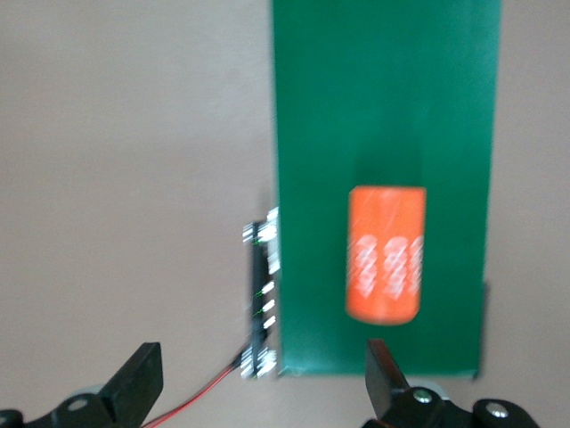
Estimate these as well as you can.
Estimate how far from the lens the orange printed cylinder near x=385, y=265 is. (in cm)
The camera sees the orange printed cylinder near x=385, y=265 at a depth of 20.8 centimetres.
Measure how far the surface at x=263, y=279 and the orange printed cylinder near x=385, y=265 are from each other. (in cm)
The orange printed cylinder near x=385, y=265 lies at a distance from the surface at x=263, y=279 of about 10.4 centimetres.
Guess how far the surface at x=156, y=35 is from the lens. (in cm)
The distance between the lens and the surface at x=156, y=35 is 30.2 centimetres.
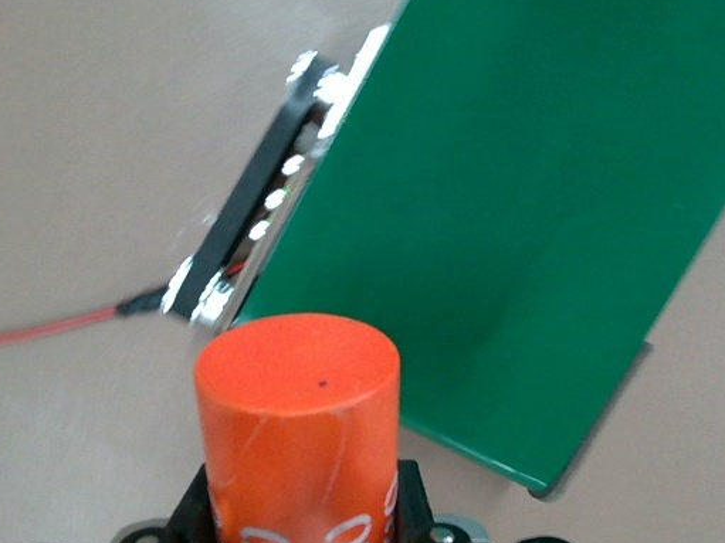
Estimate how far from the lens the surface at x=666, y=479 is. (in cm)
The camera sees the surface at x=666, y=479 at a depth of 31.0 centimetres.
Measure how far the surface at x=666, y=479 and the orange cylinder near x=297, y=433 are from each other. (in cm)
The orange cylinder near x=297, y=433 lies at a distance from the surface at x=666, y=479 of about 29.0 centimetres.
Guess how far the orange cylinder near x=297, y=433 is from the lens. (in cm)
The distance between the lens and the orange cylinder near x=297, y=433 is 10.3 centimetres.
